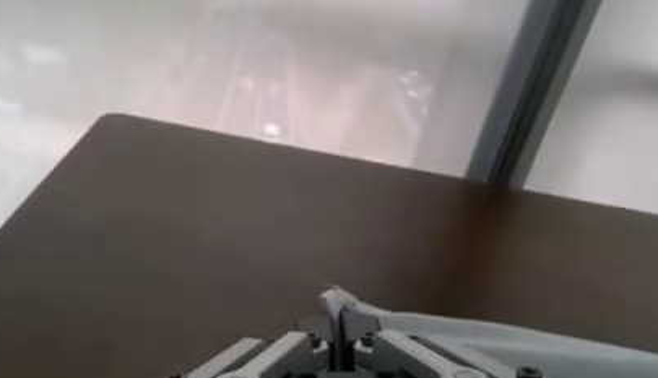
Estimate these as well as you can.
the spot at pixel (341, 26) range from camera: 76.7 cm
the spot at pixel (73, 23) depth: 74.6 cm
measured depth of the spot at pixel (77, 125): 81.1 cm
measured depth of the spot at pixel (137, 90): 78.9 cm
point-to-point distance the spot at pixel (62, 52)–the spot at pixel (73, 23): 4.7 cm
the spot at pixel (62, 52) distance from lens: 76.3 cm
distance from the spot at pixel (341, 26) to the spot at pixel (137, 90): 31.4 cm
